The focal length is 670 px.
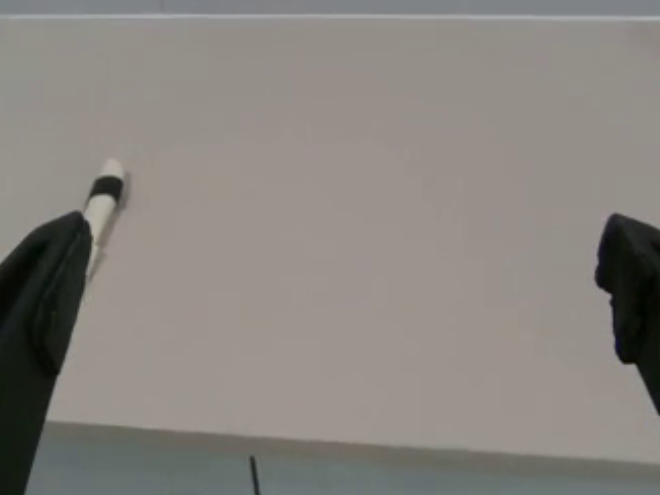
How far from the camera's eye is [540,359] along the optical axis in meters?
0.376

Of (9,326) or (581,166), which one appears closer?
(9,326)

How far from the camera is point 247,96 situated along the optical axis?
1.928 feet

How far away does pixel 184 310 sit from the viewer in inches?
15.63

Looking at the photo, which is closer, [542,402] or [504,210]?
[542,402]

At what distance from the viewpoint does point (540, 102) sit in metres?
0.583

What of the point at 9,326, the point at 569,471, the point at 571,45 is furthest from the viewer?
the point at 571,45

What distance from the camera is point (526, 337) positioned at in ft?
1.268

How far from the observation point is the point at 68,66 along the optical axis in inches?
25.18

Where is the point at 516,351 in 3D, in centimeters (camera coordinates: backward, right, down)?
(-37.9, 10.5, 5.9)

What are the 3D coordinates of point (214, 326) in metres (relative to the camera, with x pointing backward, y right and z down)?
(-0.388, -0.068, 0.047)

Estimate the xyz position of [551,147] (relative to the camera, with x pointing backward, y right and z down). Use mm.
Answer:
(-532, 174, -79)

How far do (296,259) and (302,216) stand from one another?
0.142 ft

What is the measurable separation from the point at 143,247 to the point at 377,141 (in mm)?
207

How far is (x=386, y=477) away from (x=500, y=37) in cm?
48.0

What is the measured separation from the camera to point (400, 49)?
2.167 feet

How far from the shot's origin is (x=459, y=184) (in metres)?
0.494

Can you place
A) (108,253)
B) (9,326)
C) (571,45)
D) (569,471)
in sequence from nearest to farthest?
(9,326)
(569,471)
(108,253)
(571,45)

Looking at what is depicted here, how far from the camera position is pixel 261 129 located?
1.795ft

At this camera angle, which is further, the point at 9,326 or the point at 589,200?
the point at 589,200

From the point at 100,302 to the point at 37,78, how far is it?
1.071 ft

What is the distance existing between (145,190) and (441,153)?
22.8cm

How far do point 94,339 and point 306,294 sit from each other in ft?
0.421
